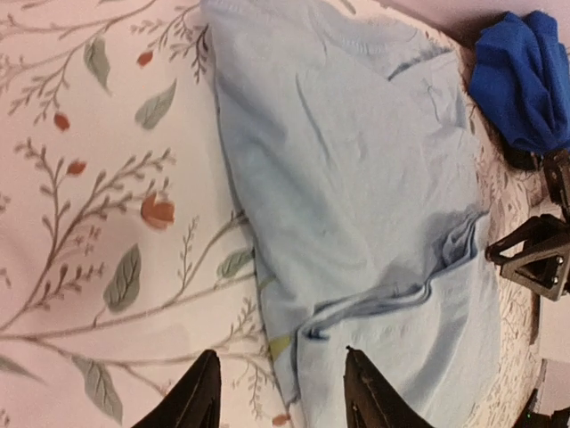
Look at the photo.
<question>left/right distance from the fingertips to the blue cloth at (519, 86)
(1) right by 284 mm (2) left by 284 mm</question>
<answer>1</answer>
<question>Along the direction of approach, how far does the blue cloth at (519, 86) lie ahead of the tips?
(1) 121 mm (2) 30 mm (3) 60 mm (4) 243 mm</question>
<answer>4</answer>
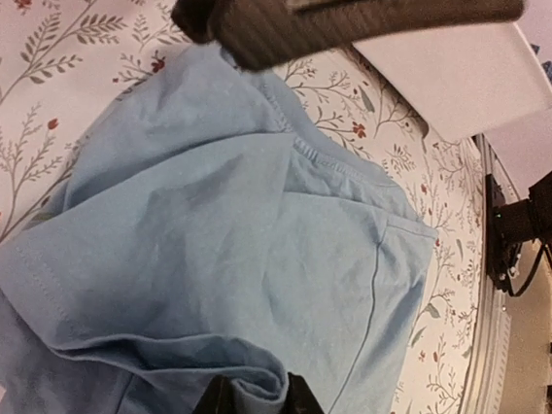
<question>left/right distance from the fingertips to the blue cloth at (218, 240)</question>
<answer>left by 20 mm</answer>
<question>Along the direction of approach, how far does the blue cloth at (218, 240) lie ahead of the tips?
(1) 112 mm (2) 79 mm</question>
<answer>2</answer>
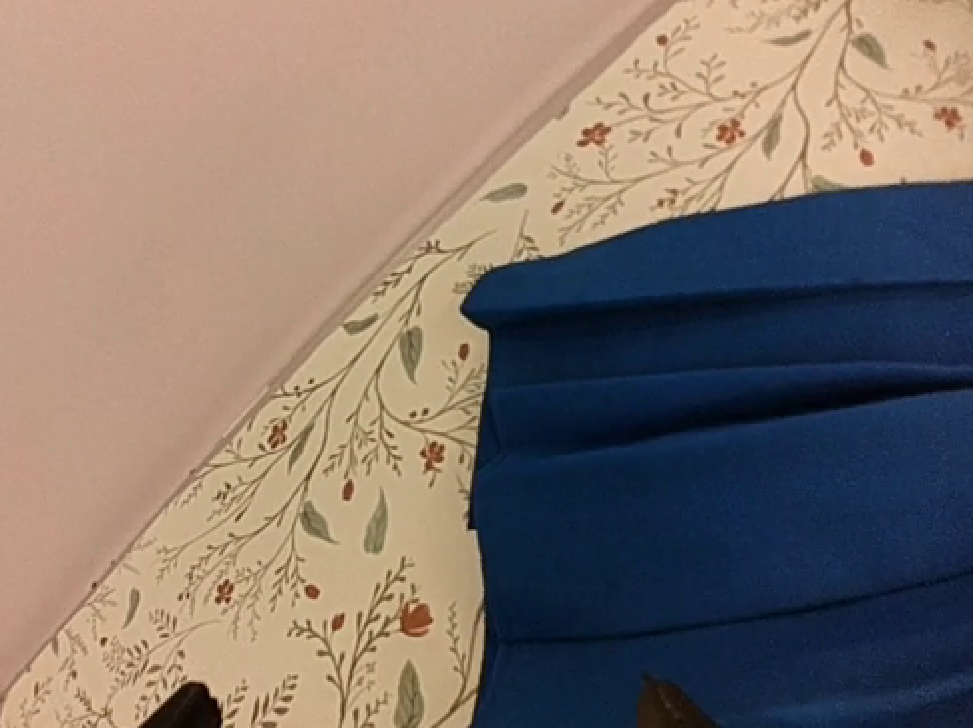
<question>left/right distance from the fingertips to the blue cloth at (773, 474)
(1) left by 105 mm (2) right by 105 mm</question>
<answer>2</answer>
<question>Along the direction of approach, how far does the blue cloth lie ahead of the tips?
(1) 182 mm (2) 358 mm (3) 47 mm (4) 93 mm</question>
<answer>4</answer>
